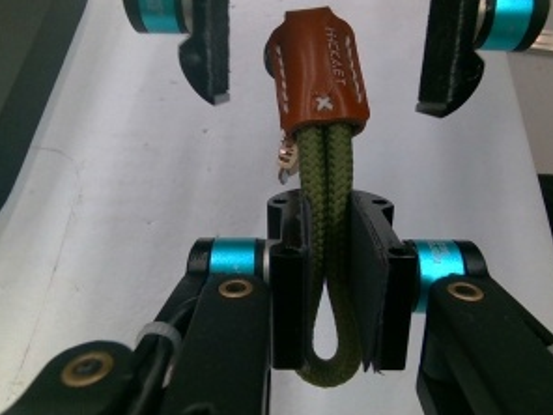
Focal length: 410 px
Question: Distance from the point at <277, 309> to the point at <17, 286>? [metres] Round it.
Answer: 0.18

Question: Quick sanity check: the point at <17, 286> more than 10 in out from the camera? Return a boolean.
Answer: false

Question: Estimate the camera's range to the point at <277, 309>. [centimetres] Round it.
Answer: 7

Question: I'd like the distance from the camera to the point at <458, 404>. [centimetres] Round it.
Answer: 7

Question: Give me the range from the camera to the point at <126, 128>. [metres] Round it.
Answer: 0.25

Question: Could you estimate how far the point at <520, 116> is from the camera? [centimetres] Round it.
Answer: 25

